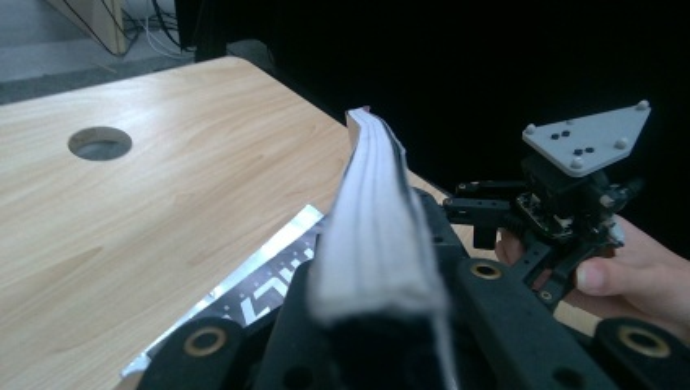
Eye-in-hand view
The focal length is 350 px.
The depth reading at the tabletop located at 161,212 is 0.298 metres.
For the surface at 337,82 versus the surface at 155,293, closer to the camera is the surface at 155,293.
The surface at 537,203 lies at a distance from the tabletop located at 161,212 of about 0.293 metres.
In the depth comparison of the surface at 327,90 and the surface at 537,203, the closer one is the surface at 537,203.
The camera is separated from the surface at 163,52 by 1.547 metres.
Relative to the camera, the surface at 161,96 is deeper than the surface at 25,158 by 0.109 metres.
